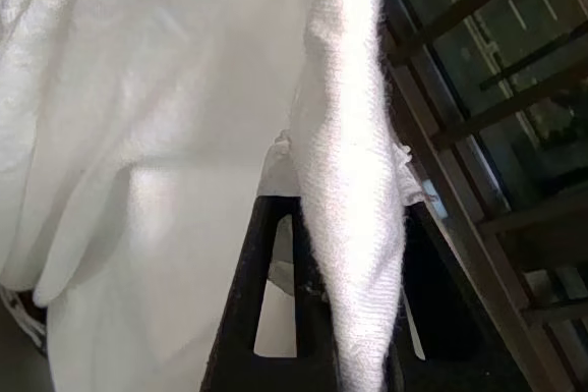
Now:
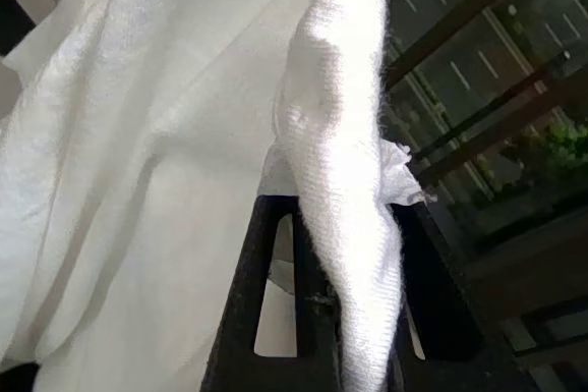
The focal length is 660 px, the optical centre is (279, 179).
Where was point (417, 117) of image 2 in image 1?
[468, 55]
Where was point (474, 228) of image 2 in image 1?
[518, 176]
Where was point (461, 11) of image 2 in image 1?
out of view
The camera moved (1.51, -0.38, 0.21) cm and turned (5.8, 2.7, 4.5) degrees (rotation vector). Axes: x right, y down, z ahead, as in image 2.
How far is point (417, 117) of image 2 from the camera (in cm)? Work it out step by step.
Same point in image 1: (468, 55)
Lens distortion: small
Without the rotation = (468, 55) rotated by (-5.8, -2.7, -4.5) degrees = (425, 111)
Shift in x = 425 - 417 = 8 px, too small to triangulate
Estimated depth ≈ 84.3 cm
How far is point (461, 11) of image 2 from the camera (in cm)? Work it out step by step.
Same point in image 1: out of view, so can't triangulate
Estimated depth ≈ 75.1 cm
